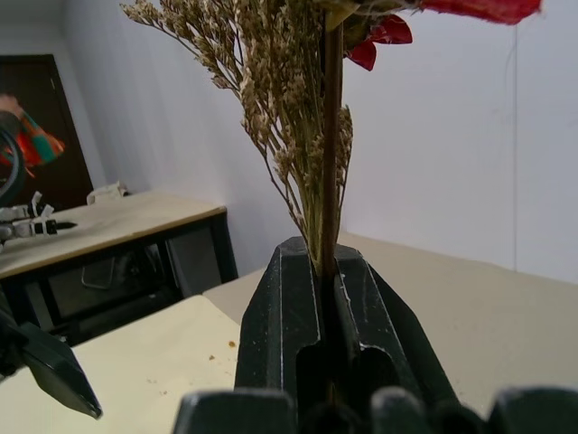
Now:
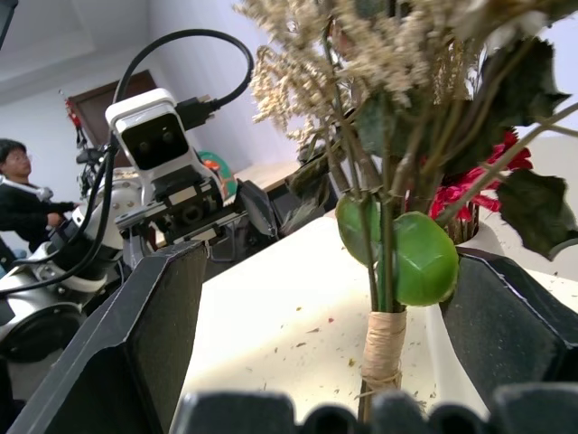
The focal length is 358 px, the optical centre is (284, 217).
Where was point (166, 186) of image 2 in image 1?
out of view
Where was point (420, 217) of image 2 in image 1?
moved
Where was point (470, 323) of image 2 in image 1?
on the gripper
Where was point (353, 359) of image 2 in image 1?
out of view
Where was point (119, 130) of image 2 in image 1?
out of view
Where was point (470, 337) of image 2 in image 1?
on the gripper
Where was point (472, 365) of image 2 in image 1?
on the gripper
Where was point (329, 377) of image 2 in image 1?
out of view
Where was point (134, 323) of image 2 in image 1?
on the gripper
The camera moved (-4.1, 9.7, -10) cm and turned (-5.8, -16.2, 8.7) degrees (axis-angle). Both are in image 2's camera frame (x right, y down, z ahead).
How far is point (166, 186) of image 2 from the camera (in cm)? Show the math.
Match in image 1: out of view, so can't triangulate
Estimated depth ≈ 25.5 cm
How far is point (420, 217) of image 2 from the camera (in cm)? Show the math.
Match in image 1: it moved, so can't triangulate
Estimated depth ≈ 9.9 cm
